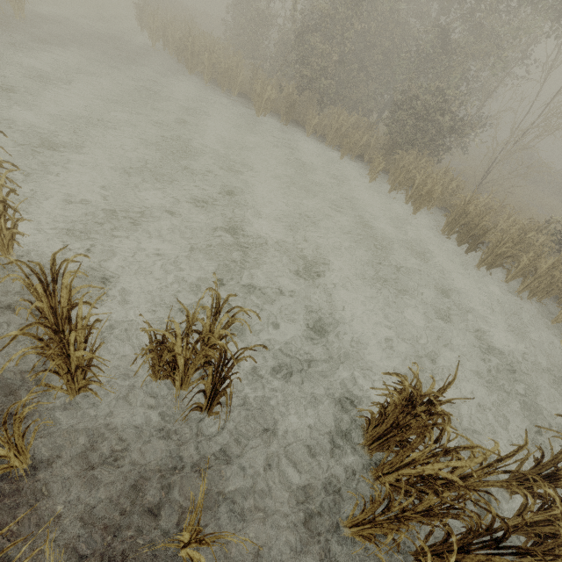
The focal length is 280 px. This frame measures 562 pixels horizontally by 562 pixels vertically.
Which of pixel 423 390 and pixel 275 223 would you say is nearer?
pixel 423 390

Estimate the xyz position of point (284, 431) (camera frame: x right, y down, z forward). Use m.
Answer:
(0.06, 2.19, 4.09)

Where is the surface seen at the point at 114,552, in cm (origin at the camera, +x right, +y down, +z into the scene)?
(-160, 261, 270)

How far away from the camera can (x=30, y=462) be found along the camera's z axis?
2.94 meters

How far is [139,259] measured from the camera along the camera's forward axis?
550 cm

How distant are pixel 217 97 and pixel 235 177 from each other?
357 inches

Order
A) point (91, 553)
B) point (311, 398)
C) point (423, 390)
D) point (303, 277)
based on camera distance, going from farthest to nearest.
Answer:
point (303, 277), point (423, 390), point (311, 398), point (91, 553)

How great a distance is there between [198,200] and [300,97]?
45.3 ft

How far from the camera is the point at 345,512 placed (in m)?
3.62

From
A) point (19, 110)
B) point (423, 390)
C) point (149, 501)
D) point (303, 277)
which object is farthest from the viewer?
point (19, 110)

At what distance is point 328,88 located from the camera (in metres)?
17.5

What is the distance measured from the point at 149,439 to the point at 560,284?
12.4 m

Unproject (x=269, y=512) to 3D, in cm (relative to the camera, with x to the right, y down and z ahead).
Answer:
(-14, 275, 334)

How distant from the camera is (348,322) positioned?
6.21 meters

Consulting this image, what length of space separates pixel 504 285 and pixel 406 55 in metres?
14.0

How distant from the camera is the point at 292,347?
17.2 ft

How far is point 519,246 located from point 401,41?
1589cm

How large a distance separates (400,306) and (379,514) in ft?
16.9

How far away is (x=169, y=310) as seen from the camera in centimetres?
491

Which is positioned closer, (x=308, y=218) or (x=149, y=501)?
(x=149, y=501)

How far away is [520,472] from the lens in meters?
3.11

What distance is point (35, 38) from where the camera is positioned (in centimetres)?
1234

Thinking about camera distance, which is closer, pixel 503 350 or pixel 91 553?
pixel 91 553
